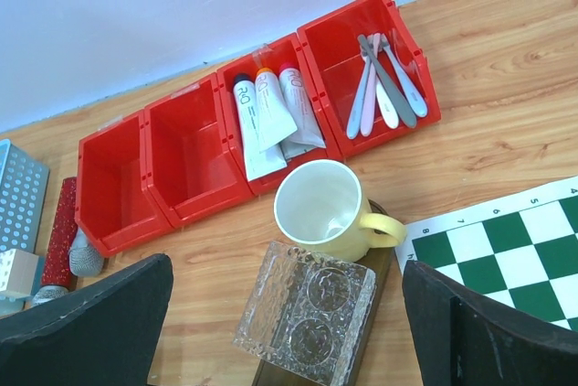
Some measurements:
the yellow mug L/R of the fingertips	Right
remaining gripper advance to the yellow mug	18.6 cm
